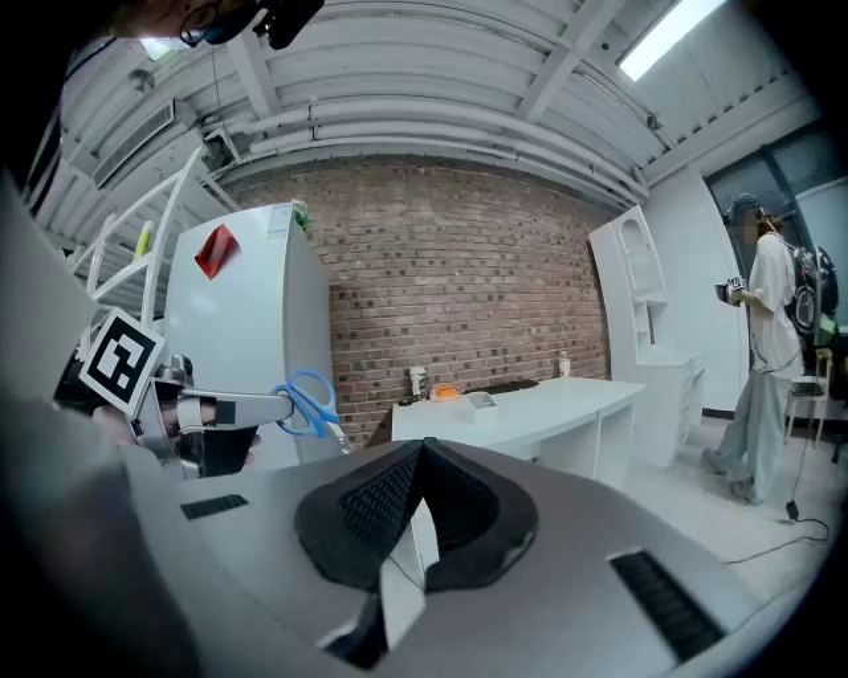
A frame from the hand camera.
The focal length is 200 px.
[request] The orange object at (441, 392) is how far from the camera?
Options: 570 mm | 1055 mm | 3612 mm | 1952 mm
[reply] 1055 mm
